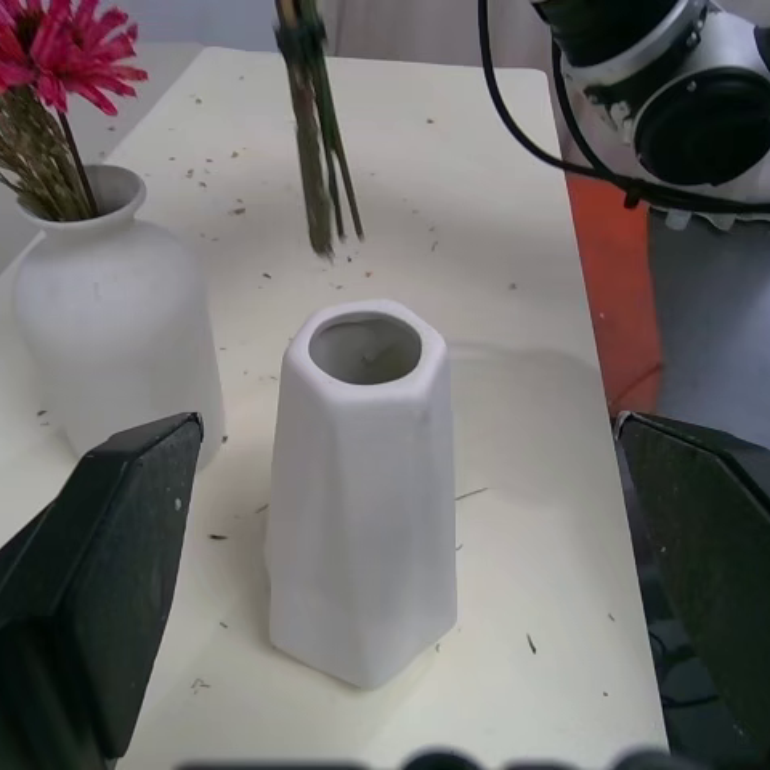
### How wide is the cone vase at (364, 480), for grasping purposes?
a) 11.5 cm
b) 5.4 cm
b

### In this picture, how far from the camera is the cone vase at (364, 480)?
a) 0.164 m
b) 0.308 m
a

